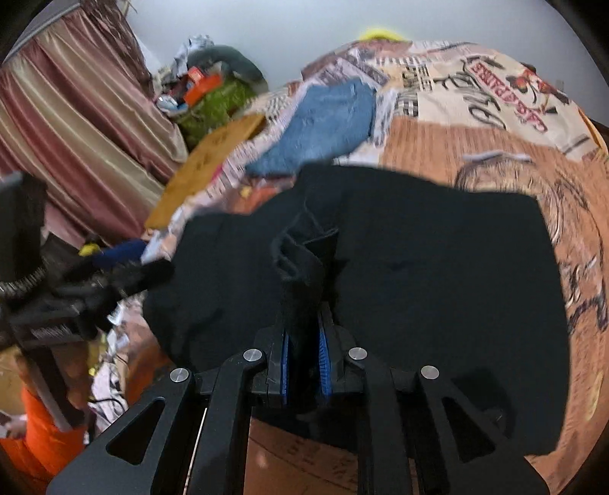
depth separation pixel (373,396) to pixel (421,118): 0.206 metres.
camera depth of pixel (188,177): 0.712 metres.
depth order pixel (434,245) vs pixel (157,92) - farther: Pixel (157,92).
